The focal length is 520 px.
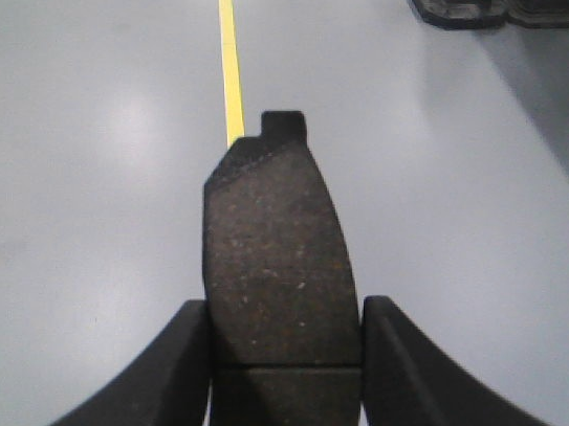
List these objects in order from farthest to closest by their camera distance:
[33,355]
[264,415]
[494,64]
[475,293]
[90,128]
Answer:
[494,64]
[90,128]
[475,293]
[33,355]
[264,415]

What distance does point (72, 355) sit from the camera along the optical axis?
3.754 feet

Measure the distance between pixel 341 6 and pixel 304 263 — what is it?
2302mm

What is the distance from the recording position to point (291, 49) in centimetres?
199.4

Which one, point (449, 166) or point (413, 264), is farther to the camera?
point (449, 166)

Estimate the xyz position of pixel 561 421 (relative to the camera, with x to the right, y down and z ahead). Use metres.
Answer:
(0.573, 0.432, 1.083)

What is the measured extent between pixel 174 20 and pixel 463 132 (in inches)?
48.55

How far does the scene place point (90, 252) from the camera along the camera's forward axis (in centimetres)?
132.4

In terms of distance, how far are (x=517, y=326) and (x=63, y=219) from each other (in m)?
1.178

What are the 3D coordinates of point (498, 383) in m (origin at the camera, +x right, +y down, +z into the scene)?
(0.462, 0.370, 1.132)

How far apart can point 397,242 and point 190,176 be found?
0.623m

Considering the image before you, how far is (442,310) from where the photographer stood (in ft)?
4.097

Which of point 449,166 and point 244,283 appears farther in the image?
point 449,166

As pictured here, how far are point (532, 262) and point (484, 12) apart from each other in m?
1.253

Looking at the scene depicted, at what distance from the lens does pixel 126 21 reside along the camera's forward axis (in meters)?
2.088

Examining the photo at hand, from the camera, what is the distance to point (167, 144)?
63.09 inches

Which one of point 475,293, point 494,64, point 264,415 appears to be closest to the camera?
point 264,415

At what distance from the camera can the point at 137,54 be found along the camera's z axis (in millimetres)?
1931

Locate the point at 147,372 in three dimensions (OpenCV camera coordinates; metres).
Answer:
(-0.025, 0.029, 0.096)

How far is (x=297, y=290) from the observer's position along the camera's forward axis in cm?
12.7

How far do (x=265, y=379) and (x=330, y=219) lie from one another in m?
0.043

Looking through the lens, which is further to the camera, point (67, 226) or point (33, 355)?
point (67, 226)

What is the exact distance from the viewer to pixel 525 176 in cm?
156.2
